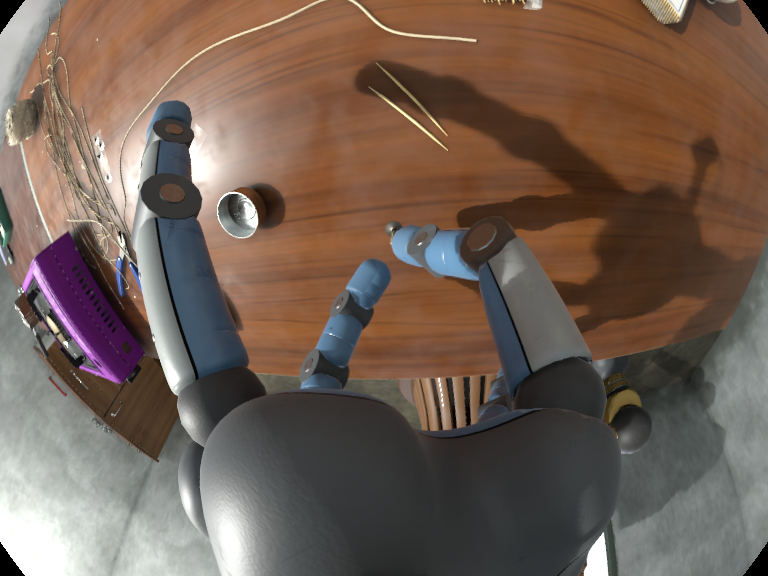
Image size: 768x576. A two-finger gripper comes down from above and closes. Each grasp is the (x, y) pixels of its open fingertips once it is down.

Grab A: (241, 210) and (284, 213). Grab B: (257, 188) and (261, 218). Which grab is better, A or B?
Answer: A

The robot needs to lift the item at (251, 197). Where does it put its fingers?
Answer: [[246, 209], [271, 193]]

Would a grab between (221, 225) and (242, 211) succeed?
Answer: Yes

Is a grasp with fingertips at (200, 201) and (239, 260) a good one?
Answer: No

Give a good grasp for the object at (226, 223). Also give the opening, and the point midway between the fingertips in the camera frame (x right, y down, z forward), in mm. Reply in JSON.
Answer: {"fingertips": [[216, 176], [254, 251]], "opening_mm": 71, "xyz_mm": [-120, -59, 197]}

